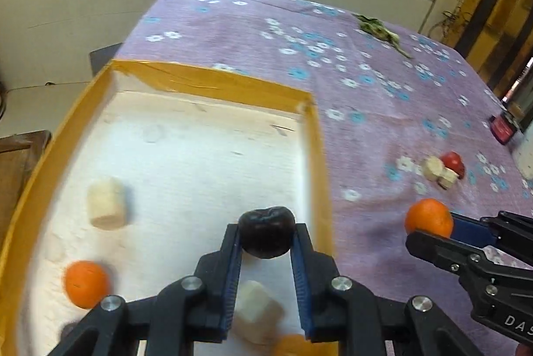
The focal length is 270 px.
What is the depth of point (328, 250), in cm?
18.1
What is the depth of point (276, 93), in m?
0.282
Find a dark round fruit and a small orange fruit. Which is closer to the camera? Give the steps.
Dark round fruit: at (267, 230), depth ≈ 11.3 cm
Small orange fruit: at (85, 280), depth ≈ 13.3 cm
Depths: 11.3 < 13.3
Closer to the camera: dark round fruit
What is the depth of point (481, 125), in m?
0.423
